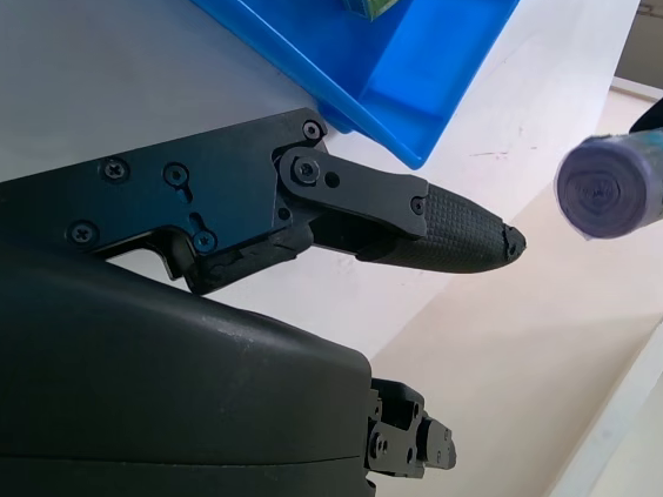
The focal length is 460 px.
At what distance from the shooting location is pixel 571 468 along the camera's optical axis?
23.58 inches

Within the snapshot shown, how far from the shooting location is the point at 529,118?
572mm

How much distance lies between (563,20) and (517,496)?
70.2 centimetres

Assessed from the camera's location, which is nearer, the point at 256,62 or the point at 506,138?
the point at 256,62

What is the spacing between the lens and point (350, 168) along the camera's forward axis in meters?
0.090

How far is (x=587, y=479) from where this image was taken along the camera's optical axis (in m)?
0.591

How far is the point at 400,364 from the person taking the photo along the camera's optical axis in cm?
88.2

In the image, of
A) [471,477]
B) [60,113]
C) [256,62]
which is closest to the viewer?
[60,113]

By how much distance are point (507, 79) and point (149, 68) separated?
0.385m

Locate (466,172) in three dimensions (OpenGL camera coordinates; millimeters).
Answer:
(154, 87, -523)

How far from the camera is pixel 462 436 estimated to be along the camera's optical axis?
80.4 cm

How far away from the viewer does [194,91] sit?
25.3cm

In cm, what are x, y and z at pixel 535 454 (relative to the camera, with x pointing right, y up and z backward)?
(34.0, -34.3, -76.7)

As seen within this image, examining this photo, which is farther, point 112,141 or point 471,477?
point 471,477

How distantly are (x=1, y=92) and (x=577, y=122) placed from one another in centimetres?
75.0

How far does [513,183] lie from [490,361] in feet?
1.201

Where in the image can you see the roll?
(636, 179)

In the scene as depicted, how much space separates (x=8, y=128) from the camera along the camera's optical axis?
0.665 feet
